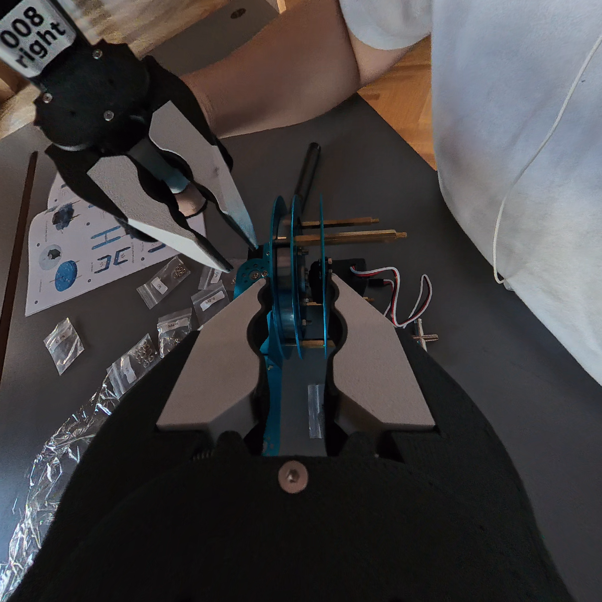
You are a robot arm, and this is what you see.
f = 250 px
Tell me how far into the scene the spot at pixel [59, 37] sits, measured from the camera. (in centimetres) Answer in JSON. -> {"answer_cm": 14.3}
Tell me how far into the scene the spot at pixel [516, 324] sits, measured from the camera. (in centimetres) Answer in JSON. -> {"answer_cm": 20.1}
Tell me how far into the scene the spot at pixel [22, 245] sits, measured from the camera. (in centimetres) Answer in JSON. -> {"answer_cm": 42.3}
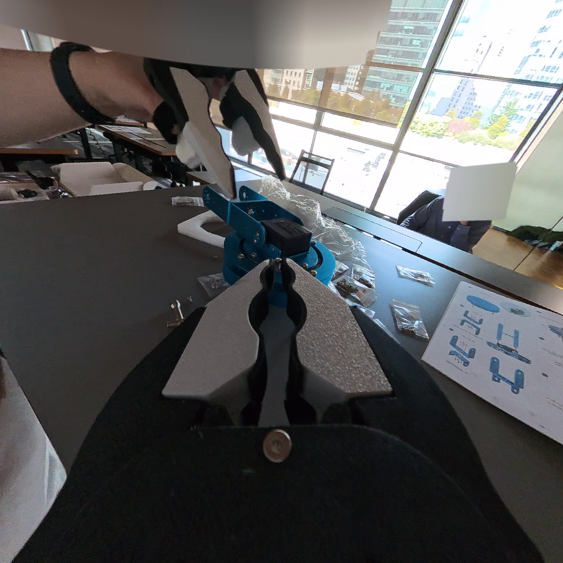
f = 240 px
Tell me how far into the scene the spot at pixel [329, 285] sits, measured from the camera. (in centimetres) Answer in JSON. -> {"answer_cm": 34.4}
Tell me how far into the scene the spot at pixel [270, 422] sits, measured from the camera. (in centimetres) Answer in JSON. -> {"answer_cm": 18.2}
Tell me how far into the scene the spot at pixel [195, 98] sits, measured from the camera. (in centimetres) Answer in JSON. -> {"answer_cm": 18.7}
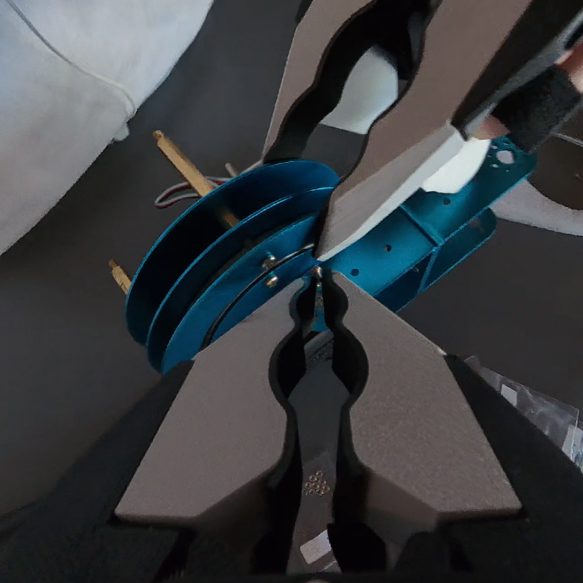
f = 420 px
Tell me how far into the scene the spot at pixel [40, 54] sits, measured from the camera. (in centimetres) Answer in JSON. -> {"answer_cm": 21.7}
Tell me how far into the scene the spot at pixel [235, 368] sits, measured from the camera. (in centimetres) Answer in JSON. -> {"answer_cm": 9.4}
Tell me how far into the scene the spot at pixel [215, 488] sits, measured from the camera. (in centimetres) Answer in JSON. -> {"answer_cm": 6.7}
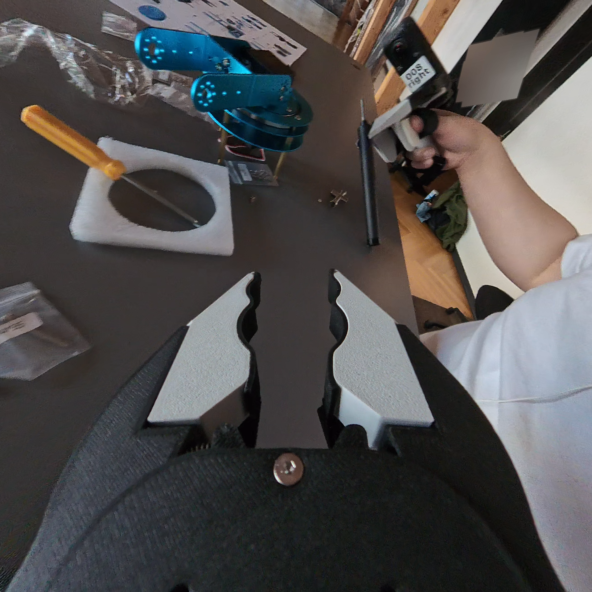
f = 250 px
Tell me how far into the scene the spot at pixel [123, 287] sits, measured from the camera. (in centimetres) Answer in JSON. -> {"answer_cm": 18.4}
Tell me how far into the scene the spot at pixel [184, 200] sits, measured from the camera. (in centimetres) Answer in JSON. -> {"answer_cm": 24.8}
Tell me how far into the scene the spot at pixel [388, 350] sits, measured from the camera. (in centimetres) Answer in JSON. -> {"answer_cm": 8.2}
